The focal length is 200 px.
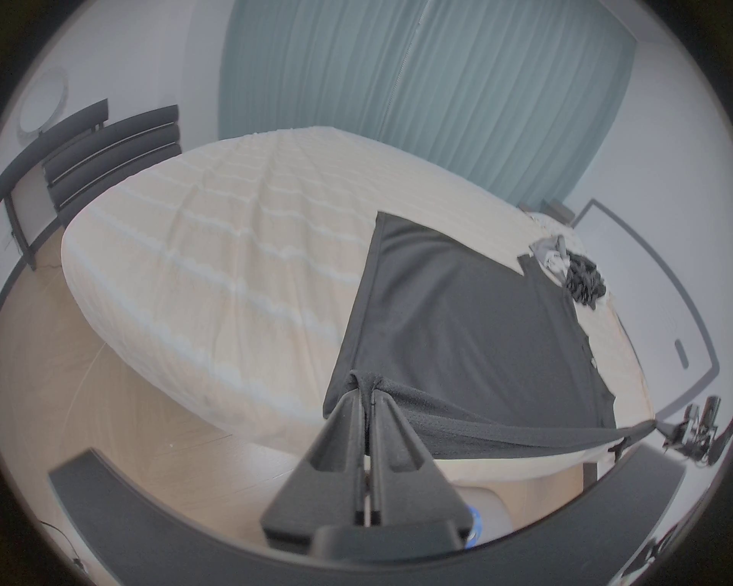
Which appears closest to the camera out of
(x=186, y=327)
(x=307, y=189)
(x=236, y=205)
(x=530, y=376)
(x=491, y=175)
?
(x=186, y=327)

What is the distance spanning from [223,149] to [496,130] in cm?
172.3

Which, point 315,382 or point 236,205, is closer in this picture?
point 315,382

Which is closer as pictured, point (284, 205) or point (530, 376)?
point (530, 376)

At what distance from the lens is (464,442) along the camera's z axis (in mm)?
133

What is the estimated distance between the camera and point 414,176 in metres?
0.671

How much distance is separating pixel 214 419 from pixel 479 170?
6.302 ft

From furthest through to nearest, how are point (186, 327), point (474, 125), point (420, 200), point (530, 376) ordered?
point (474, 125)
point (420, 200)
point (530, 376)
point (186, 327)

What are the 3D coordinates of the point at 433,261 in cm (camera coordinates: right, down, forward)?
(11.1, -4.9, 30.6)

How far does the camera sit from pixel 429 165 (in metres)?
0.972

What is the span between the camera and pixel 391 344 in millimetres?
188

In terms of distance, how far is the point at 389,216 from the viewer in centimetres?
34.1

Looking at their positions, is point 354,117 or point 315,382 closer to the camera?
point 315,382

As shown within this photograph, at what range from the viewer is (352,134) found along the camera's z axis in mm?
1053

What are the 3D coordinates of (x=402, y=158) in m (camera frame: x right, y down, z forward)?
(0.192, -0.666, 0.863)

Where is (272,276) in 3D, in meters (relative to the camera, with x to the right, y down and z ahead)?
(-0.098, -0.018, 0.201)

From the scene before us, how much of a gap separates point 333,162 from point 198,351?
57.4 centimetres

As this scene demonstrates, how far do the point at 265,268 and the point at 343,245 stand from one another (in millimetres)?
110

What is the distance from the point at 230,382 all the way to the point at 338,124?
1.823m

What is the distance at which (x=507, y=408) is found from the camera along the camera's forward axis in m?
0.166

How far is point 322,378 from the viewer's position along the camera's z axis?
0.501ft

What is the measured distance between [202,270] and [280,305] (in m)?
0.098

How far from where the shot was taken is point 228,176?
315 mm
